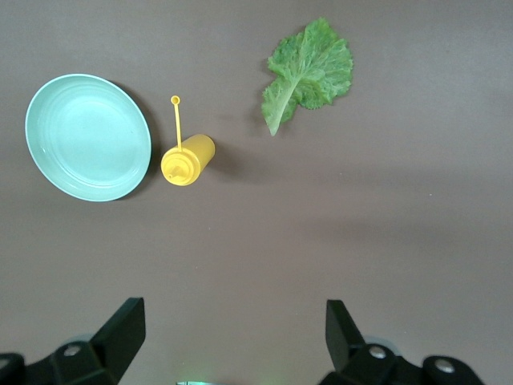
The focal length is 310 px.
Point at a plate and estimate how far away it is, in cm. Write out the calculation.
Position in the image: (86, 136)
Edges: (39, 89), (136, 186)
Size in pixels = √((136 - 39)² + (186 - 89)²) = 137 px
Physical size ≈ 20.1 cm
Depth = focal length · physical size / size in pixels = 310 · 20.1 / 137 = 45.5 cm
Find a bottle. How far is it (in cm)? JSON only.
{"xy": [186, 159], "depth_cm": 36.2}
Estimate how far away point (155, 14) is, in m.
0.45
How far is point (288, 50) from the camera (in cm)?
45.4
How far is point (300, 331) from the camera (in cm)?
60.4
